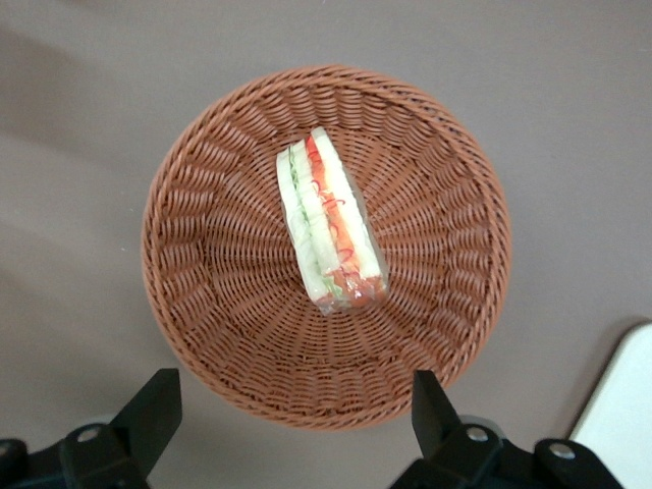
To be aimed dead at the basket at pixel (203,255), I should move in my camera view up.
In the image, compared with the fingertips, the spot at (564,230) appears higher.
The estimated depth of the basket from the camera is 0.36 m.
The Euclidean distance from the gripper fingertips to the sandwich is 0.11 m.
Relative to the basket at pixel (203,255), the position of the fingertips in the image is lower.
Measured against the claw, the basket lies left.
